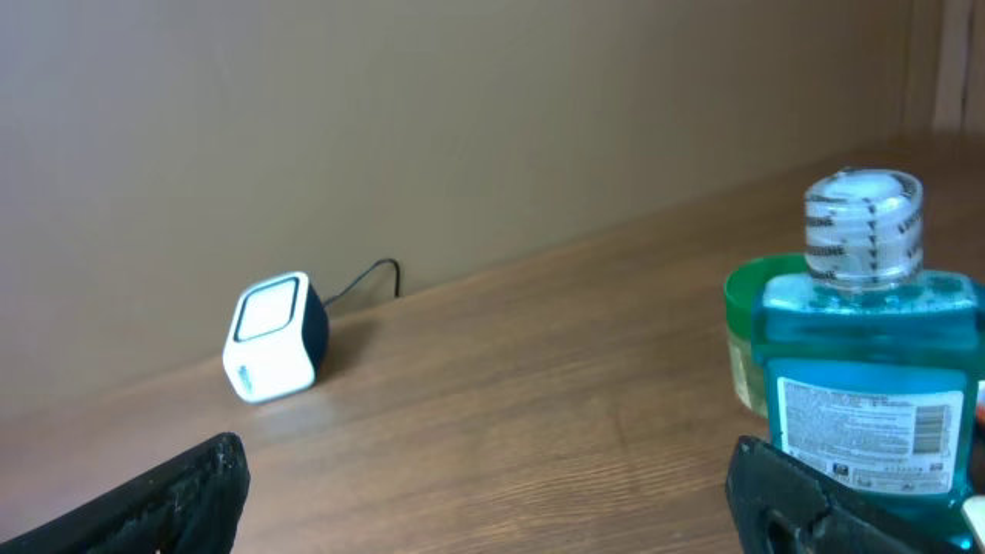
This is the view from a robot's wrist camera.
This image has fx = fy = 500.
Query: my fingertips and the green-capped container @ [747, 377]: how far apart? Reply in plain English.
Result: About 25.8 cm straight-line.
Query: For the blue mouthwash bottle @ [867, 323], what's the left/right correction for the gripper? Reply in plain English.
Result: 13.5 cm right.
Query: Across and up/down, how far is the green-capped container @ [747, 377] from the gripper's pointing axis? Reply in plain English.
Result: You'd move 15.5 cm right and 10.8 cm down.
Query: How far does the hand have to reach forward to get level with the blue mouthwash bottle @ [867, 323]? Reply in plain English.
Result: Around 8.3 cm to go.
